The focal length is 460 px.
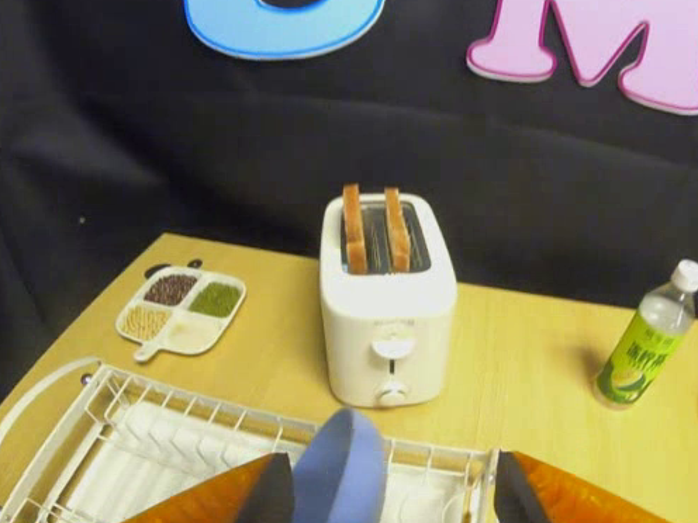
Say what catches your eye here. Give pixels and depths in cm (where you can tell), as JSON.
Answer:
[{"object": "green label", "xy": [645, 342], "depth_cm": 38.4}, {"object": "white two-slot toaster", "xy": [387, 317], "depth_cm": 38.4}, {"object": "white four-compartment dish", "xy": [179, 311], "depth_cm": 59.0}, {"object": "white wire dish rack", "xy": [114, 443]}]

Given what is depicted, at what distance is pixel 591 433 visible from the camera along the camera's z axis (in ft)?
1.376

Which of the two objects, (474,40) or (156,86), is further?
(156,86)

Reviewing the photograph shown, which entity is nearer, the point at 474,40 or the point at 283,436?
the point at 283,436

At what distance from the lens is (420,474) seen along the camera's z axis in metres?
0.382

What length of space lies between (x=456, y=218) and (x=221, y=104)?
1.306 ft

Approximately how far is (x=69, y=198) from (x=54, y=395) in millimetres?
470

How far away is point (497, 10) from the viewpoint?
473 mm

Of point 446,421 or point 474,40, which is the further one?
point 474,40

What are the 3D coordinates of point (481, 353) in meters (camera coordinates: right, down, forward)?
(0.160, 0.128, 0.532)

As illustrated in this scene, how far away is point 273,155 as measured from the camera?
66.0cm

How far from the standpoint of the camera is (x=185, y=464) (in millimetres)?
400

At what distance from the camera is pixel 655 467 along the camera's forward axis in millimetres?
366

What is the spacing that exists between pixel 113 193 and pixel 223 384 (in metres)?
0.493

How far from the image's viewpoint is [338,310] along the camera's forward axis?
388 millimetres

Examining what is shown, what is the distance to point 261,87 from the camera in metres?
0.598

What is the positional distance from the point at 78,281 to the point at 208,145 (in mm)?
456

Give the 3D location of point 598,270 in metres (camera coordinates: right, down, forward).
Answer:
(0.400, 0.014, 0.665)
